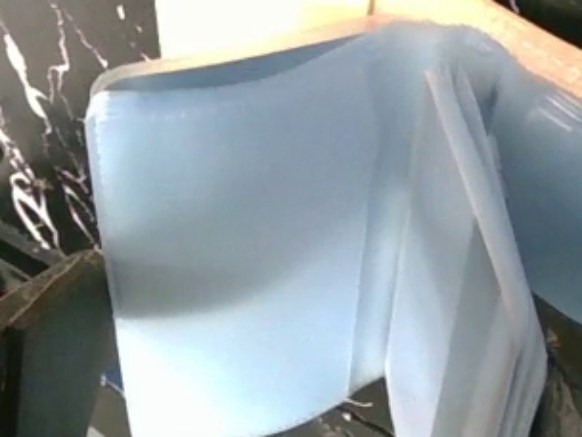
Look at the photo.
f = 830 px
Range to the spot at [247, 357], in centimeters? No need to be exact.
16 cm or so.
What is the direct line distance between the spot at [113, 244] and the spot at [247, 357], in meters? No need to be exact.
roughly 0.04 m
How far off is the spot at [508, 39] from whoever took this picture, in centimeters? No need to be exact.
That's 13 cm.
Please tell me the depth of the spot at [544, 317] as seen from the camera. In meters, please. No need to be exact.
That's 0.11 m.
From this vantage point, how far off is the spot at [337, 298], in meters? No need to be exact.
It's roughly 0.15 m from the lens.
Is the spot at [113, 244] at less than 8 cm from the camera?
no
